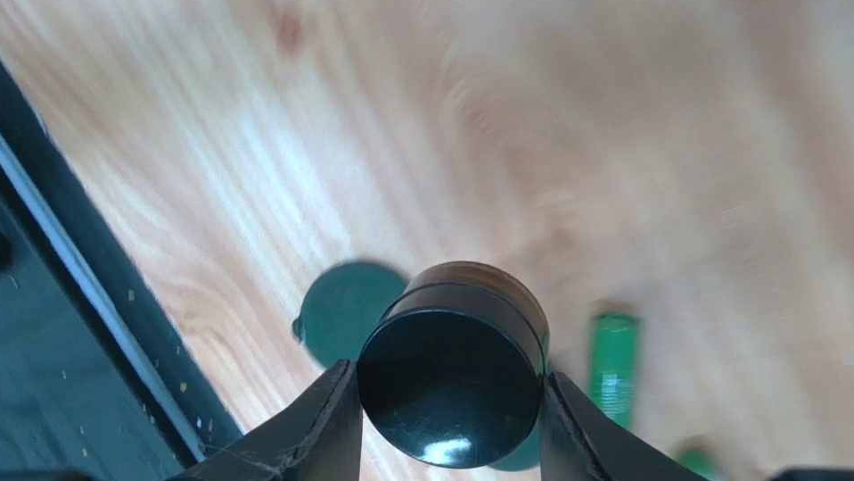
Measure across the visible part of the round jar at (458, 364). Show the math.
True size: about 4.3 cm
Edge pixels: (359, 355), (544, 372)
Size in the image = sqrt((544 - 359)^2 + (372 - 355)^2) = 186 px
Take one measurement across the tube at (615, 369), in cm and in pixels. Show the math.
True size: about 1.8 cm
Edge pixels: (589, 368), (636, 371)
Size in the image = sqrt((636 - 589)^2 + (371 - 368)^2) = 47 px
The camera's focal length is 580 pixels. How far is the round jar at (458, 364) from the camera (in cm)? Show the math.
Depth = focal length * true size / size in the image = 580 * 4.3 / 186 = 13.4 cm
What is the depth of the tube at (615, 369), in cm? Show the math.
Depth = focal length * true size / size in the image = 580 * 1.8 / 47 = 22.2 cm
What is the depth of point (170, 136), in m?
0.233
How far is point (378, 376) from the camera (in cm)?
13.3
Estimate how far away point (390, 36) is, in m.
0.211
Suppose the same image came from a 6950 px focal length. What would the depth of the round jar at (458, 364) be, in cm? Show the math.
Depth = focal length * true size / size in the image = 6950 * 4.3 / 186 = 160.7 cm
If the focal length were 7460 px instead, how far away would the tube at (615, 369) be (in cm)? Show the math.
Depth = focal length * true size / size in the image = 7460 * 1.8 / 47 = 285.7 cm
